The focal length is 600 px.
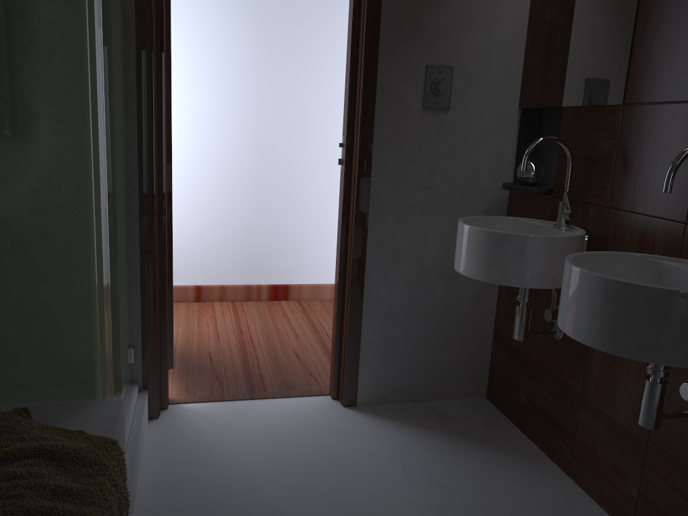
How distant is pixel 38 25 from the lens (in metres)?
1.31

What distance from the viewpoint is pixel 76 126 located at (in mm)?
1373

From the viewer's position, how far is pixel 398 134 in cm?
233

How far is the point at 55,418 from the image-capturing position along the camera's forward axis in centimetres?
140

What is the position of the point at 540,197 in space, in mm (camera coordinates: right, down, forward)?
(748, -231, 2267)

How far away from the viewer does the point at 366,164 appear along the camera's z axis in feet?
7.62

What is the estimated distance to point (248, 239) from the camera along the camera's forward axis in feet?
12.7

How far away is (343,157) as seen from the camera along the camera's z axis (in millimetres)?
2392

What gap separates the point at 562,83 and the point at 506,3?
437 mm

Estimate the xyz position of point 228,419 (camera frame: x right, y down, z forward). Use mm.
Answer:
(-461, 643, 2371)

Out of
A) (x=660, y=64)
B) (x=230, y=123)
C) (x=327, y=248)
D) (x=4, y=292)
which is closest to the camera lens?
(x=4, y=292)

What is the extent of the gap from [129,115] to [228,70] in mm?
1664

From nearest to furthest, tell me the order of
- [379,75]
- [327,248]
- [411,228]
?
[379,75] → [411,228] → [327,248]

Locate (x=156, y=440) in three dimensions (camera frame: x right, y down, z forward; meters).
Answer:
(-0.69, 0.67, 2.19)

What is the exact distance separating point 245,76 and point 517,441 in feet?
8.51

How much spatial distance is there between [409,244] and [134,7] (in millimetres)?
1330

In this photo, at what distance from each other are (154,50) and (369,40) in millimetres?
776

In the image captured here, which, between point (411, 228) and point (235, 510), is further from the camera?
point (411, 228)

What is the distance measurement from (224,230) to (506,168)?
6.53ft

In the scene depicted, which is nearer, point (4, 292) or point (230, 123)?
point (4, 292)

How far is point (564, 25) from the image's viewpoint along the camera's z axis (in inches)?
83.5

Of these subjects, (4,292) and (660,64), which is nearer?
(4,292)

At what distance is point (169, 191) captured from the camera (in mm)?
2335
